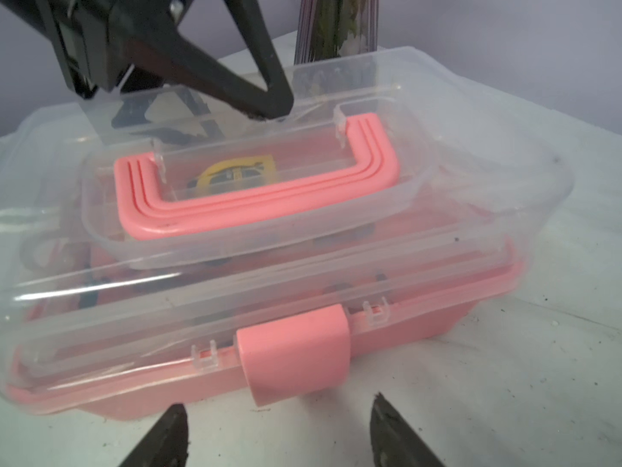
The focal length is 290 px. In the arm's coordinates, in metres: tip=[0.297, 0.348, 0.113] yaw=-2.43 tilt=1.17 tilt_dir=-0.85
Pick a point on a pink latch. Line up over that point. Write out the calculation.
Pink latch: at (293, 352)
Going straight down, the gripper lands at: (280, 463)
Error right in the image ≈ 0.006 m
Error up in the image ≈ 0.025 m
Image right, in the arm's axes = (cos(yaw), sin(yaw)) = (cos(-2.43), sin(-2.43)) = (-0.757, -0.653)
Image up, in the arm's axes = (-sin(yaw), cos(yaw)) = (0.653, -0.757)
Move = error right × image right + error up × image up = 0.006 × (-0.757, -0.653) + 0.025 × (0.653, -0.757) = (0.012, -0.023) m
New position = tip + move = (0.297, 0.348) + (0.012, -0.023) = (0.309, 0.325) m
Distance to move = √(0.012² + (-0.023)²) = 0.026 m
Lined up already (within 0.02 m)? 0.026 ≥ 0.02, so no
